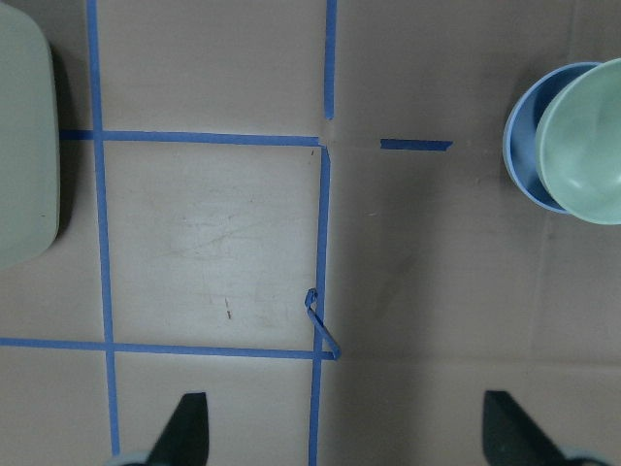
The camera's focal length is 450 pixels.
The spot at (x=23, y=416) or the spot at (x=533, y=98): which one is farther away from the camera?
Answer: spot at (x=23, y=416)
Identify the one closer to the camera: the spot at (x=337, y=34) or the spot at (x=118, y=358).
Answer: spot at (x=337, y=34)
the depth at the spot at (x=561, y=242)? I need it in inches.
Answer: 18.9
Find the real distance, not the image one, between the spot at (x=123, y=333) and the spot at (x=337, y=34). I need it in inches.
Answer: 15.7
